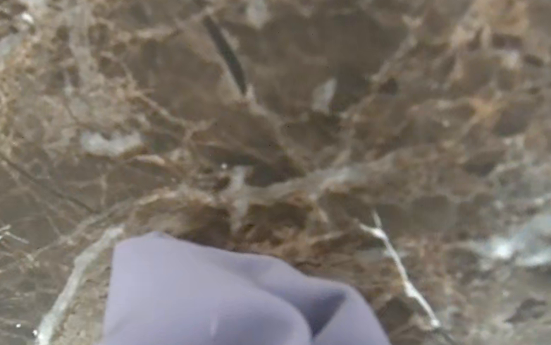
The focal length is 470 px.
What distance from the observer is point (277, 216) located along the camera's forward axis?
103 millimetres

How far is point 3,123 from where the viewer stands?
0.362 ft

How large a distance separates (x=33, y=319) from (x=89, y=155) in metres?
0.045

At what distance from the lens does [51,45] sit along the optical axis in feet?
0.351

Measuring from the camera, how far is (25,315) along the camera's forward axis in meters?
0.114

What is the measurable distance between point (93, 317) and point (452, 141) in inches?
3.51

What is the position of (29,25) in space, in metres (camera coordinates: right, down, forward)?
(-0.057, -0.031, 0.107)

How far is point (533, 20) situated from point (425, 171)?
0.096 ft

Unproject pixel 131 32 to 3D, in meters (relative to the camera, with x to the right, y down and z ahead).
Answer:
(-0.032, -0.028, 0.104)

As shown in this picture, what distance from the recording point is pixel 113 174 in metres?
0.107

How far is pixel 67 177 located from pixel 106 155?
0.039 ft

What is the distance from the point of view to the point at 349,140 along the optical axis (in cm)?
10.0

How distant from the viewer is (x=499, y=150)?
96 millimetres

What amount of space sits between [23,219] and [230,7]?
0.225ft

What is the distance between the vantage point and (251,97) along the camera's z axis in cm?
10.2

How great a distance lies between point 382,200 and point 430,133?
1.5 centimetres

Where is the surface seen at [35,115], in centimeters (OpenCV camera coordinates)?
(-5.7, -1.3, 10.9)

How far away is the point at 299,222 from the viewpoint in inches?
4.02
